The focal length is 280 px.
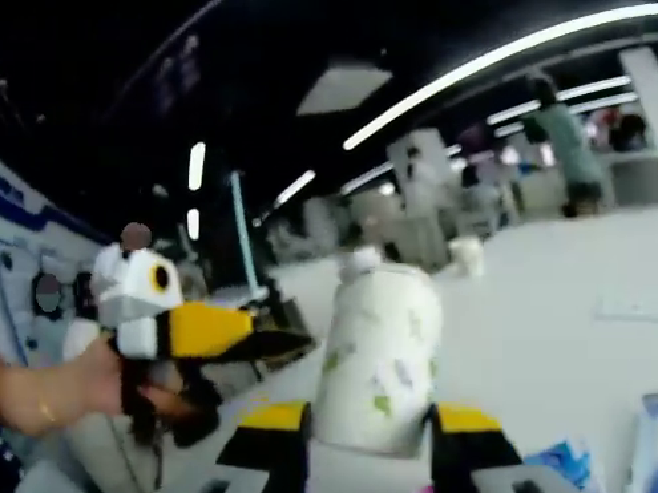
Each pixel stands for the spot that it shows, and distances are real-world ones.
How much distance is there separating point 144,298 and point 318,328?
177.3cm

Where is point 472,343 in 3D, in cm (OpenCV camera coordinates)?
(19.6, 13.1, 33.5)

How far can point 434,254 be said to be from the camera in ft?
11.110

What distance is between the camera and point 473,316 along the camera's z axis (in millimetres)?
405

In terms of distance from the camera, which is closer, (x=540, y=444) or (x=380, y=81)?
(x=540, y=444)

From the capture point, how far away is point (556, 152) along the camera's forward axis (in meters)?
1.719

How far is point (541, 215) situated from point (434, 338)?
196.22 inches

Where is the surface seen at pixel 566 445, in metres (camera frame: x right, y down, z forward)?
(0.168, 0.140, 0.108)

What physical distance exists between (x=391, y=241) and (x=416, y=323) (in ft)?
14.786

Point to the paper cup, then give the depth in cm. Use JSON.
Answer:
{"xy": [380, 358], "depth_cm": 10.0}

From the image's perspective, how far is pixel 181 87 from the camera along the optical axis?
21.51 inches

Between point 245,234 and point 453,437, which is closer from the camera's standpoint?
point 453,437

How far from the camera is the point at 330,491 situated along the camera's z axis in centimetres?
18.6

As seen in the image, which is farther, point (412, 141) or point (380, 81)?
point (412, 141)

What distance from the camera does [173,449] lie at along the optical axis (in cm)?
31.8

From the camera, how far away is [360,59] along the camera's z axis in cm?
263.8

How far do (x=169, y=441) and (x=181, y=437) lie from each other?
0.056m

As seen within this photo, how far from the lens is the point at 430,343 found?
4.22 inches

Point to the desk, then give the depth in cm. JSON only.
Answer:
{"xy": [553, 340], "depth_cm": 24.7}
